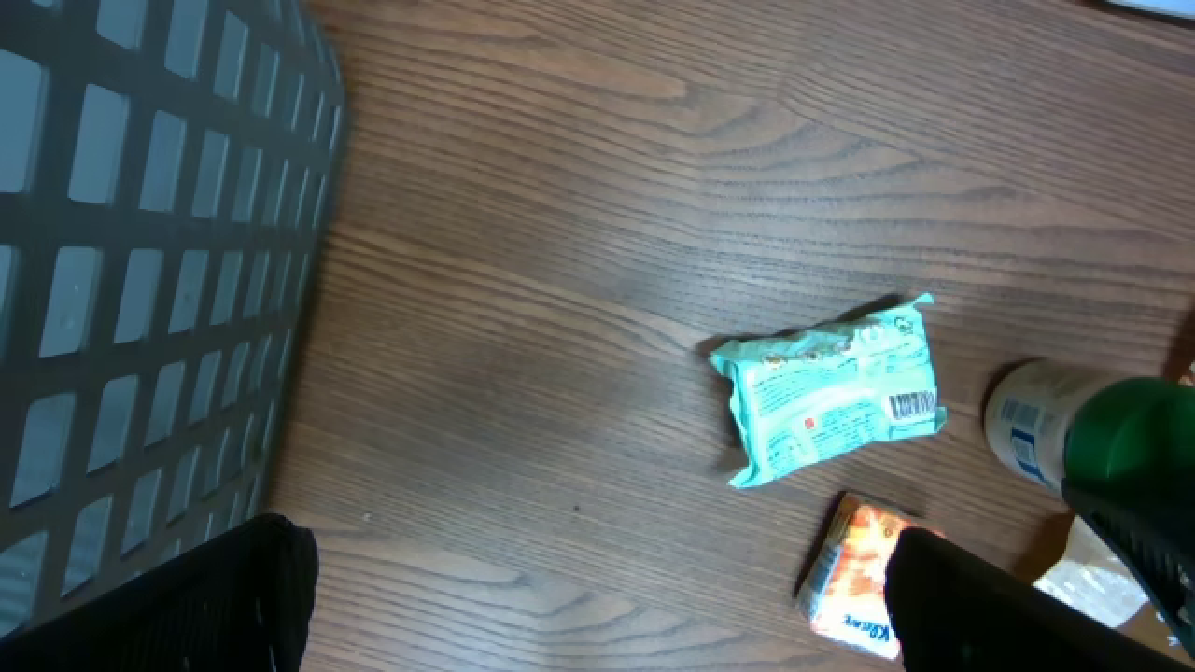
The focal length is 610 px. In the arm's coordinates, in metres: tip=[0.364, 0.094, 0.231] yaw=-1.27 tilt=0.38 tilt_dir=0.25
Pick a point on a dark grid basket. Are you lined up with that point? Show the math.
Dark grid basket: at (176, 118)
Going straight down, the gripper lands at: (588, 364)
Error right in the picture ≈ -0.112 m
Error up in the picture ≈ 0.085 m
Picture right, in the arm's axes = (cos(yaw), sin(yaw)) = (cos(-1.27), sin(-1.27)) = (0.296, -0.955)
Picture up, in the arm's axes = (-sin(yaw), cos(yaw)) = (0.955, 0.296)
Move = error right × picture right + error up × picture up = -0.112 × (0.296, -0.955) + 0.085 × (0.955, 0.296) = (0.048, 0.132) m
Target = tip + move = (0.364, 0.094) + (0.048, 0.132) = (0.412, 0.226) m
Distance to move = √(0.048² + 0.132²) = 0.140 m
Lined up (within 0.02 m)? 0.140 ≥ 0.02, so no
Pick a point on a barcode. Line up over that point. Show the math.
Barcode: at (910, 404)
Going straight down, the gripper lands at: (588, 364)
Error right in the picture ≈ 0.170 m
Error up in the picture ≈ -0.017 m
Picture right, in the arm's axes = (cos(yaw), sin(yaw)) = (cos(-1.27), sin(-1.27)) = (0.296, -0.955)
Picture up, in the arm's axes = (-sin(yaw), cos(yaw)) = (0.955, 0.296)
Move = error right × picture right + error up × picture up = 0.170 × (0.296, -0.955) + (-0.017) × (0.955, 0.296) = (0.034, -0.167) m
Target = tip + move = (0.364, 0.094) + (0.034, -0.167) = (0.398, -0.073) m
Distance to move = √(0.034² + (-0.167)²) = 0.170 m
Already lined up (within 0.02 m)? 0.170 ≥ 0.02, so no
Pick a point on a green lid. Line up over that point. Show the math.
Green lid: at (1130, 439)
Going straight down, the gripper lands at: (588, 364)
Error right in the picture ≈ 0.228 m
Error up in the picture ≈ -0.020 m
Picture right, in the arm's axes = (cos(yaw), sin(yaw)) = (cos(-1.27), sin(-1.27)) = (0.296, -0.955)
Picture up, in the arm's axes = (-sin(yaw), cos(yaw)) = (0.955, 0.296)
Move = error right × picture right + error up × picture up = 0.228 × (0.296, -0.955) + (-0.020) × (0.955, 0.296) = (0.048, -0.224) m
Target = tip + move = (0.364, 0.094) + (0.048, -0.224) = (0.412, -0.130) m
Distance to move = √(0.048² + (-0.224)²) = 0.229 m
Already lined up (within 0.02 m)? 0.229 ≥ 0.02, so no
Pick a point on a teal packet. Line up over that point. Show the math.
Teal packet: at (835, 389)
Going straight down, the gripper lands at: (588, 364)
Error right in the picture ≈ 0.127 m
Error up in the picture ≈ -0.009 m
Picture right, in the arm's axes = (cos(yaw), sin(yaw)) = (cos(-1.27), sin(-1.27)) = (0.296, -0.955)
Picture up, in the arm's axes = (-sin(yaw), cos(yaw)) = (0.955, 0.296)
Move = error right × picture right + error up × picture up = 0.127 × (0.296, -0.955) + (-0.009) × (0.955, 0.296) = (0.029, -0.124) m
Target = tip + move = (0.364, 0.094) + (0.029, -0.124) = (0.393, -0.030) m
Distance to move = √(0.029² + (-0.124)²) = 0.127 m
Already lined up (within 0.02 m)? 0.127 ≥ 0.02, so no
